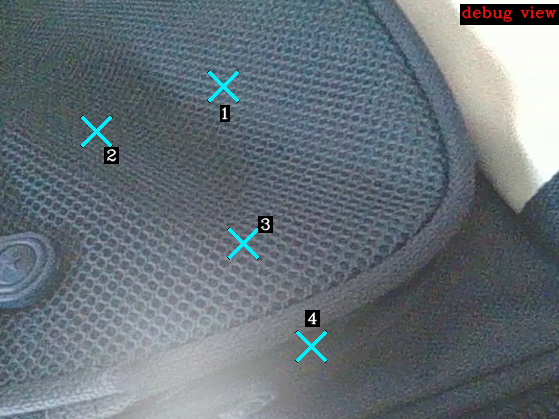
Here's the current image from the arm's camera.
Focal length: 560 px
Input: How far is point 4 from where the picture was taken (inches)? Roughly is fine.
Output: 4 inches
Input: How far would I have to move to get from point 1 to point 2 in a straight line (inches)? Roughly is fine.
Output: 1 inch
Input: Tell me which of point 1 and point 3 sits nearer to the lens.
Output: point 3
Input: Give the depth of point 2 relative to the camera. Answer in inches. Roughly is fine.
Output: 5 inches
